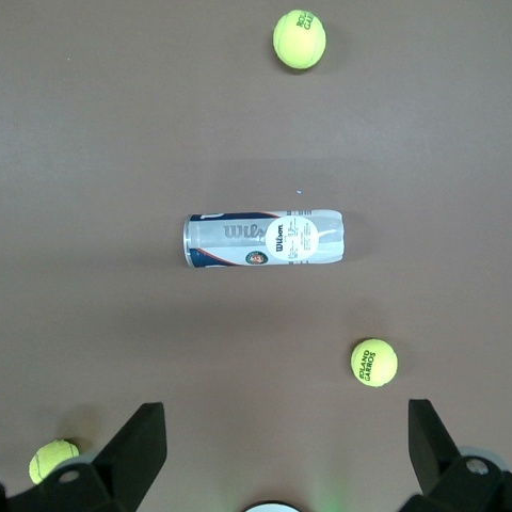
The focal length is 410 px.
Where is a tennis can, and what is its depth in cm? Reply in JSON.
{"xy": [266, 239], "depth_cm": 53.9}
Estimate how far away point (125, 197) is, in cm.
59.8
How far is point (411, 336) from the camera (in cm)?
64.5
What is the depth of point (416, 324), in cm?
64.2
